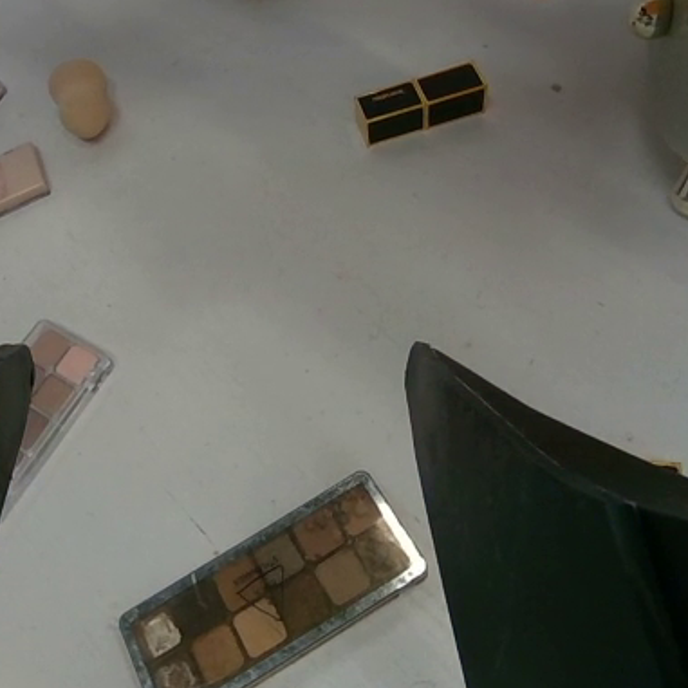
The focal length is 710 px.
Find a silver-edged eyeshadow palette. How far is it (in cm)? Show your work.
Location: (275, 585)
Opposite edges: (140, 679), (399, 521)
Span in pixels = sqrt((399 - 140)^2 + (679 - 521)^2) = 303 px
Physical span: about 13.2 cm
Distance = focal length * physical span / span in pixels = 710 * 13.2 / 303 = 30.9 cm
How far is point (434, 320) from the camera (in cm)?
36.4
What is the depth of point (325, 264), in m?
0.394
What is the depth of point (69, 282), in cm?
42.4
